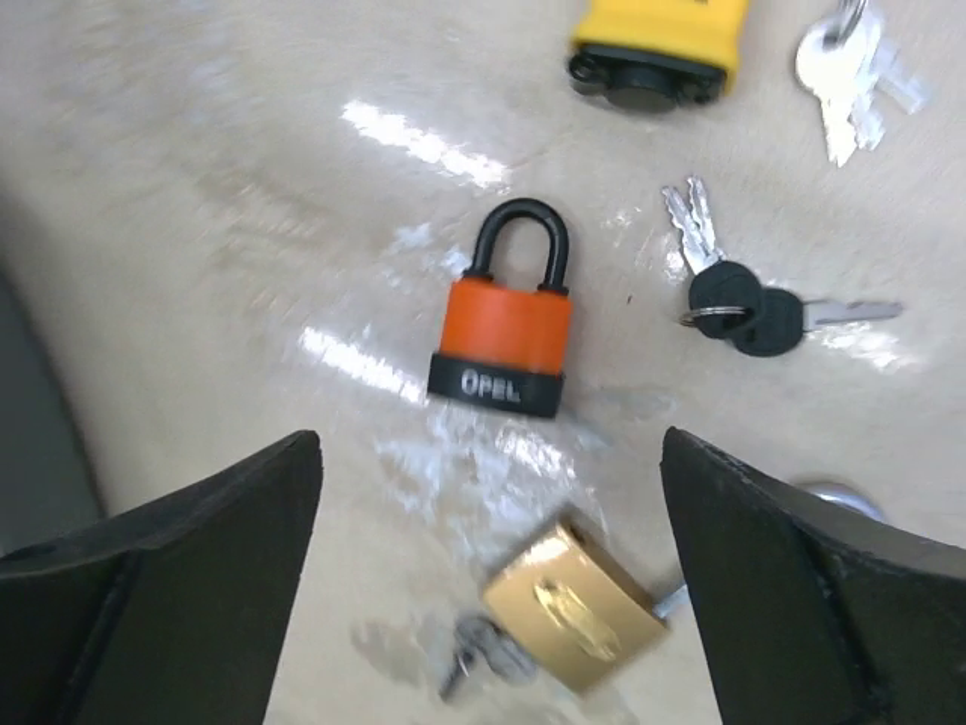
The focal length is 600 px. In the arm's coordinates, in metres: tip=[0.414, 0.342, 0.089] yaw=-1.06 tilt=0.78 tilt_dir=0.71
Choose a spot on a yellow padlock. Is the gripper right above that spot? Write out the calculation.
Yellow padlock: at (658, 35)
Where the gripper would land: (519, 408)
Offset right in the image ≈ 0.040 m
Offset up in the image ≈ 0.108 m
Image right, in the arm's axes = (cos(yaw), sin(yaw)) = (cos(-1.06), sin(-1.06)) = (0.489, -0.872)
Image up, in the arm's axes = (-sin(yaw), cos(yaw)) = (0.872, 0.489)
Move = offset right × image right + offset up × image up = 0.040 × (0.489, -0.872) + 0.108 × (0.872, 0.489) = (0.114, 0.018) m
Goal = tip + move = (0.414, 0.342) + (0.114, 0.018) = (0.528, 0.360) m
Length of the move = √(0.114² + 0.018²) = 0.115 m
Lined up (within 0.02 m)? 0.115 ≥ 0.02, so no
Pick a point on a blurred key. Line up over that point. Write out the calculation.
Blurred key: at (510, 659)
Where the gripper would land: (519, 408)
Offset right in the image ≈ -0.009 m
Offset up in the image ≈ -0.111 m
Image right, in the arm's axes = (cos(yaw), sin(yaw)) = (cos(-1.06), sin(-1.06)) = (0.489, -0.872)
Image up, in the arm's axes = (-sin(yaw), cos(yaw)) = (0.872, 0.489)
Move = offset right × image right + offset up × image up = -0.009 × (0.489, -0.872) + (-0.111) × (0.872, 0.489) = (-0.101, -0.046) m
Goal = tip + move = (0.414, 0.342) + (-0.101, -0.046) = (0.313, 0.296) m
Length of the move = √((-0.101)² + (-0.046)²) = 0.111 m
Lined up before the move (within 0.02 m)? 0.111 ≥ 0.02, so no
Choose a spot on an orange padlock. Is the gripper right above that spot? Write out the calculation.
Orange padlock: at (504, 336)
Where the gripper would land: (519, 408)
Offset right in the image ≈ -0.006 m
Offset up in the image ≈ 0.024 m
Image right, in the arm's axes = (cos(yaw), sin(yaw)) = (cos(-1.06), sin(-1.06)) = (0.489, -0.872)
Image up, in the arm's axes = (-sin(yaw), cos(yaw)) = (0.872, 0.489)
Move = offset right × image right + offset up × image up = -0.006 × (0.489, -0.872) + 0.024 × (0.872, 0.489) = (0.018, 0.017) m
Goal = tip + move = (0.414, 0.342) + (0.018, 0.017) = (0.432, 0.359) m
Length of the move = √(0.018² + 0.017²) = 0.025 m
Lined up (within 0.02 m)? 0.025 ≥ 0.02, so no
